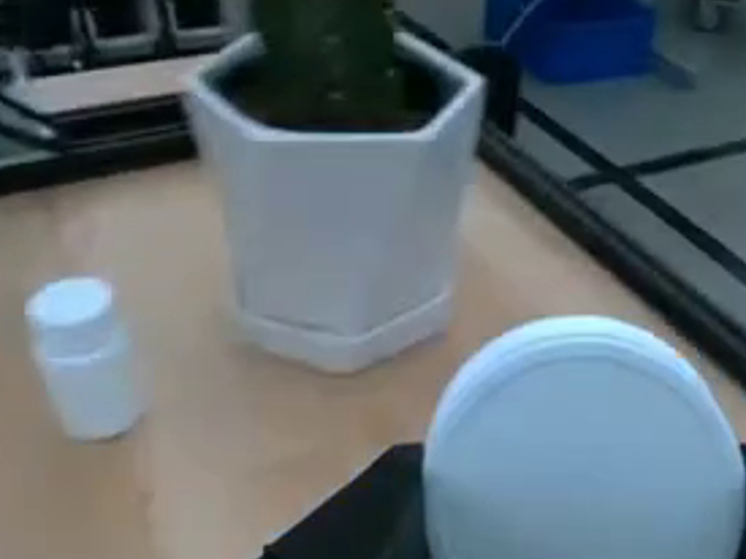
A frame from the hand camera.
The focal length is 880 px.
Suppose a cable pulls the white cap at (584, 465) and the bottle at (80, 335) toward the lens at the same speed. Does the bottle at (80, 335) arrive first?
no
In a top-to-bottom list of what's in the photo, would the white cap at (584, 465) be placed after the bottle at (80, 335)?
yes
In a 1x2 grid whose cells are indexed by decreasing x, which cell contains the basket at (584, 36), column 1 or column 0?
column 0
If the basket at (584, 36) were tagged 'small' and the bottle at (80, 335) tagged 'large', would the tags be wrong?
yes
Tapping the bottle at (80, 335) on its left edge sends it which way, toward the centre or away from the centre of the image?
toward the centre
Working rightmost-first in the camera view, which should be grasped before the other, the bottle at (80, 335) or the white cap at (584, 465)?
the white cap
